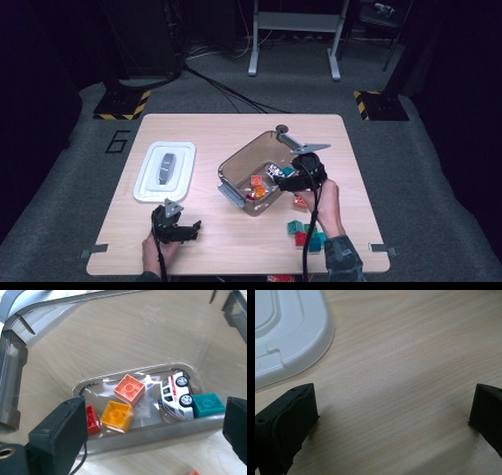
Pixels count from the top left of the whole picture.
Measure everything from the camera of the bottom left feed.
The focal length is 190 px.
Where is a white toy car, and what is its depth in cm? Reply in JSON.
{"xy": [176, 396], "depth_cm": 23.6}
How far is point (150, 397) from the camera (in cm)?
28.0
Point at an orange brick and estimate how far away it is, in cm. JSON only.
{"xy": [117, 416], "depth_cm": 24.7}
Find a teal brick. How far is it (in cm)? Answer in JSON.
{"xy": [210, 404], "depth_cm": 24.1}
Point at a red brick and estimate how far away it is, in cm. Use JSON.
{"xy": [92, 420], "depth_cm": 24.7}
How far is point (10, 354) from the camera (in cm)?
18.1
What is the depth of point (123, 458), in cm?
24.6
